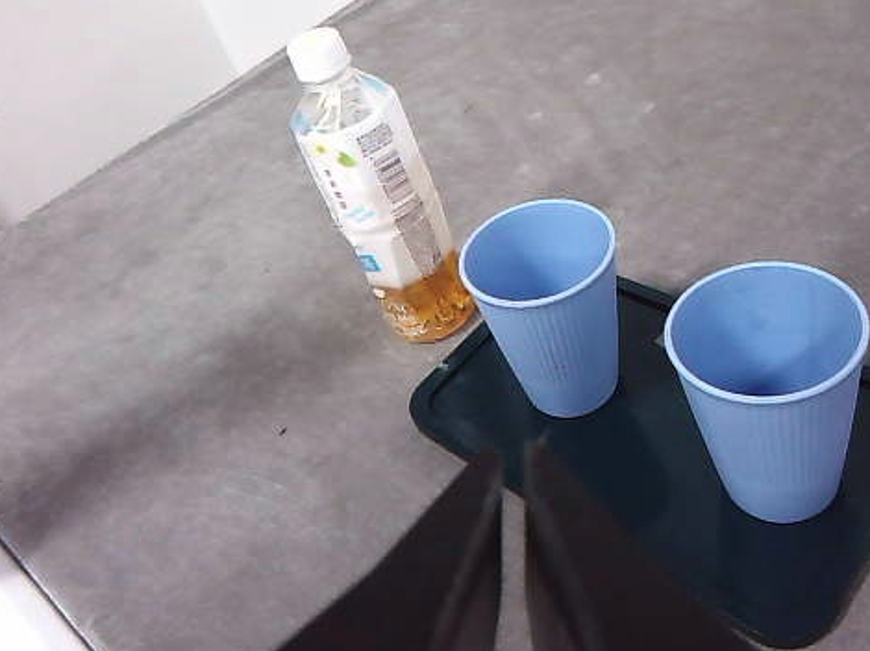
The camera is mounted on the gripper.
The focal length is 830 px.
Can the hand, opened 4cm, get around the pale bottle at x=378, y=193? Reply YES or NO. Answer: NO.
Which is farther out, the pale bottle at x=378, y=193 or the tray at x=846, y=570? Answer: pale bottle
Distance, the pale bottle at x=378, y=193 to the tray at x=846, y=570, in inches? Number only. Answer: 11.9
